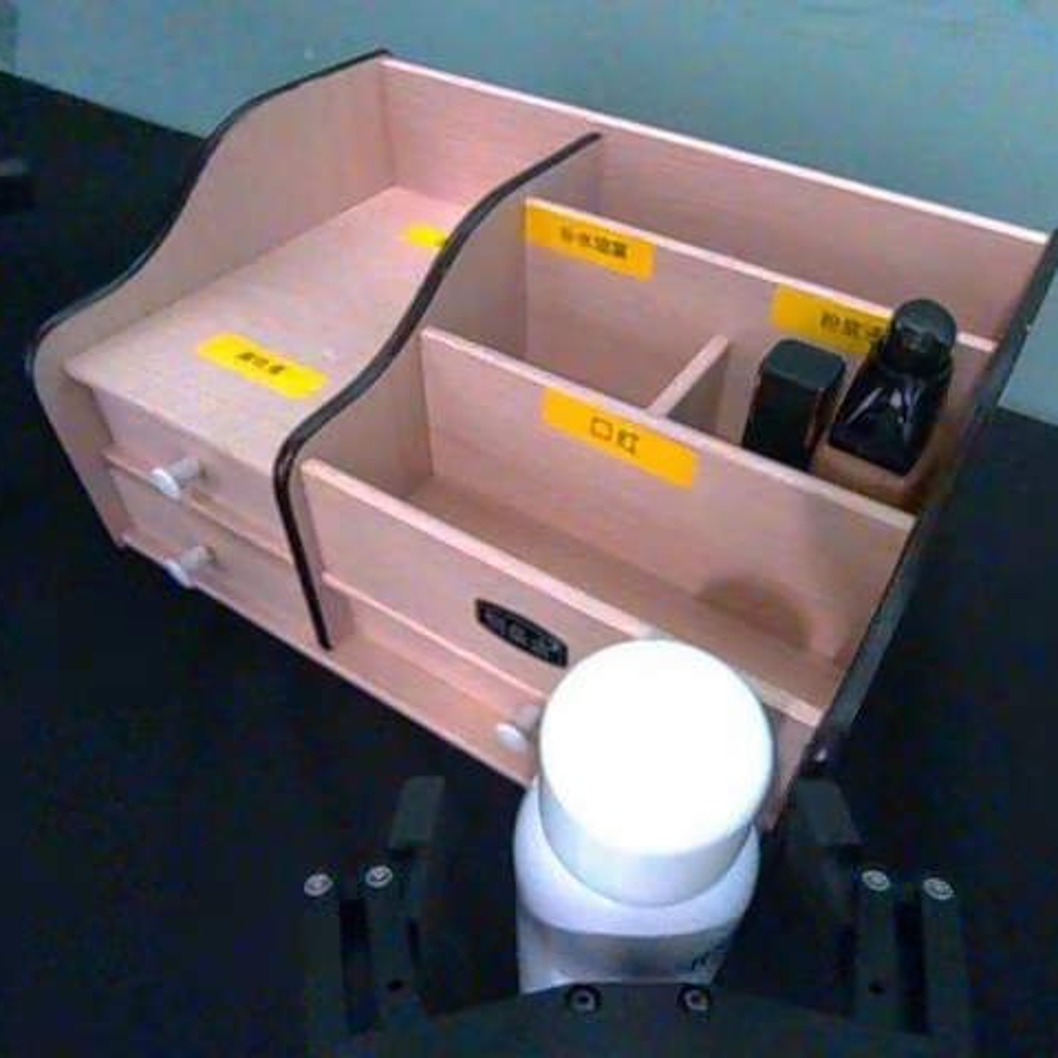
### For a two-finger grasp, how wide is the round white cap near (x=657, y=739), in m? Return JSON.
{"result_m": 0.034}

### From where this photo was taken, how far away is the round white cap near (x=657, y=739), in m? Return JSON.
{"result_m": 0.129}

